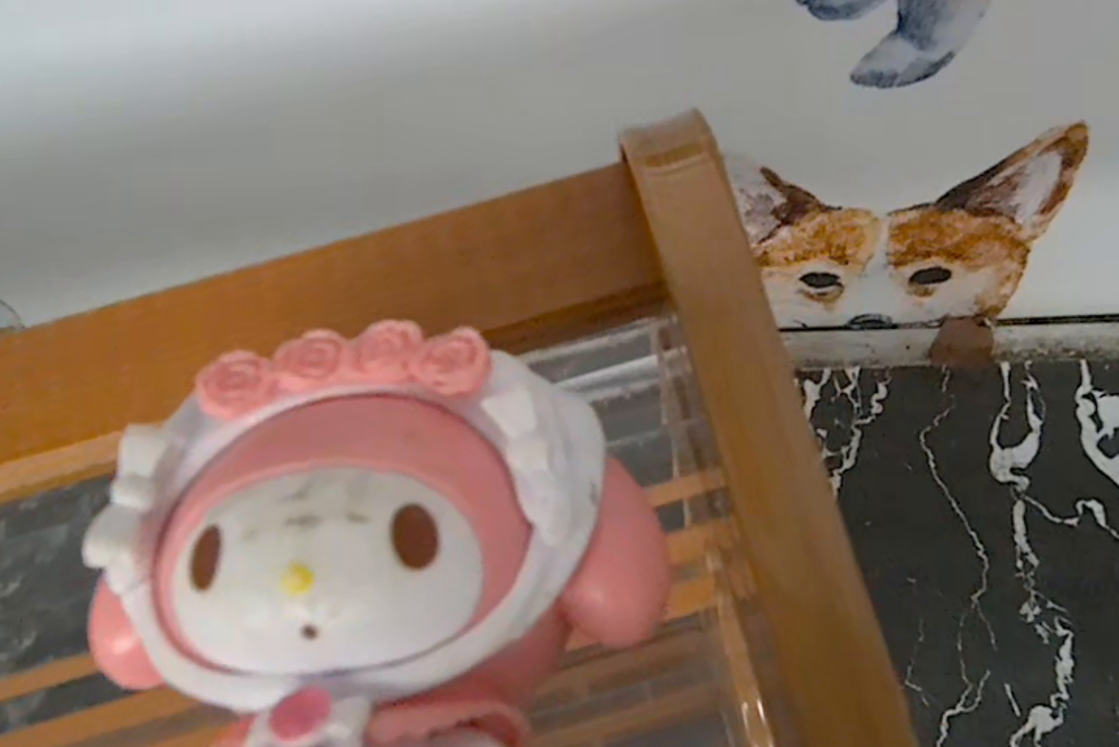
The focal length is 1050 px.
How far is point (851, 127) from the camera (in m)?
0.38
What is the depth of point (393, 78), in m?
0.35
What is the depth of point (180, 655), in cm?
9.9
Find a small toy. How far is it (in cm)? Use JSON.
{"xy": [374, 523], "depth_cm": 9.7}
